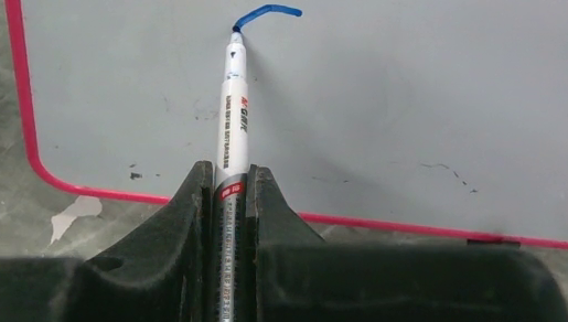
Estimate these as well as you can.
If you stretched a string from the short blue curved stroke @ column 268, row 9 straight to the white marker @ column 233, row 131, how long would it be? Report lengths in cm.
6.0 cm
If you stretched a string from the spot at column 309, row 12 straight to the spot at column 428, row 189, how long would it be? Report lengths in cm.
12.8 cm
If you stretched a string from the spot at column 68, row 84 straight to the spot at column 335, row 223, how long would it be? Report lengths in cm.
16.2 cm
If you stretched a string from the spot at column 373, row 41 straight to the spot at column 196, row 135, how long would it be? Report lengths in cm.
9.1 cm
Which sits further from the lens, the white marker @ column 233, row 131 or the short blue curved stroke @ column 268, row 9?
the short blue curved stroke
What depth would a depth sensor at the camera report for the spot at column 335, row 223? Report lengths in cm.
28.1 cm
